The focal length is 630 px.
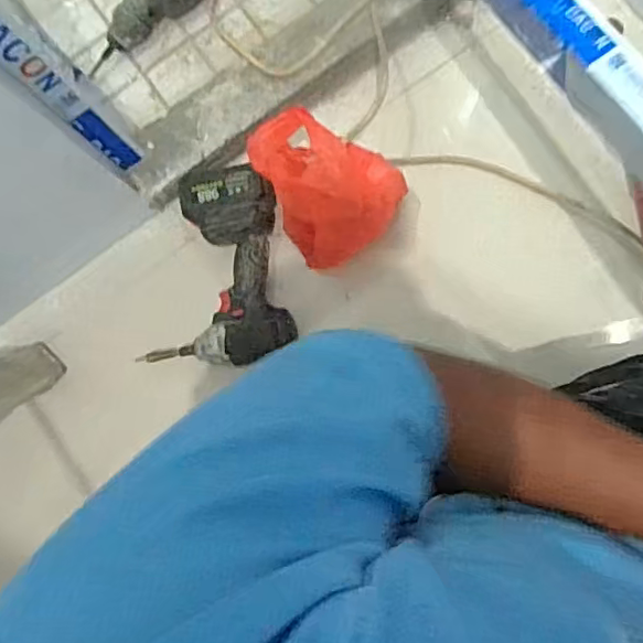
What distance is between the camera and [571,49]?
19.85 inches

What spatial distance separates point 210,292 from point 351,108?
0.322 metres

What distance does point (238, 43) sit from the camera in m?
0.851

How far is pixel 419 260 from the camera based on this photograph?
0.839m

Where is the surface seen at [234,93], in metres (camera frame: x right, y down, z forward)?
(-0.113, -0.301, 0.816)

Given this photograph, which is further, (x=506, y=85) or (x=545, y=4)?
(x=506, y=85)

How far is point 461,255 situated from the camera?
0.829 m

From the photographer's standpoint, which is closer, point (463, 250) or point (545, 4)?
point (545, 4)

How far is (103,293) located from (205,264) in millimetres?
145

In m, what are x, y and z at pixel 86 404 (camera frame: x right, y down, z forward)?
(-0.318, 0.110, 0.860)

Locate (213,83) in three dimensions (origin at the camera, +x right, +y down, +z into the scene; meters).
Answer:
(-0.142, -0.317, 0.825)

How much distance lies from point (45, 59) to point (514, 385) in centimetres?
51.5

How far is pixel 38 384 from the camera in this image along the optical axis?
2.599 feet

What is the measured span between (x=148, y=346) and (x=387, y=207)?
0.381m

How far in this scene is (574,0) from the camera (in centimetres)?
50.3

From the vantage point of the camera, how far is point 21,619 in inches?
7.19

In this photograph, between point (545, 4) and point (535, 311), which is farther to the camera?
point (535, 311)

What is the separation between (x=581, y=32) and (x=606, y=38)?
2.0 cm

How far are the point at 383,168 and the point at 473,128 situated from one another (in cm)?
17.1

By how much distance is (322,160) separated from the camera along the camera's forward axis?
0.679 metres

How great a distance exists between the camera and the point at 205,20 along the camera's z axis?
868 mm
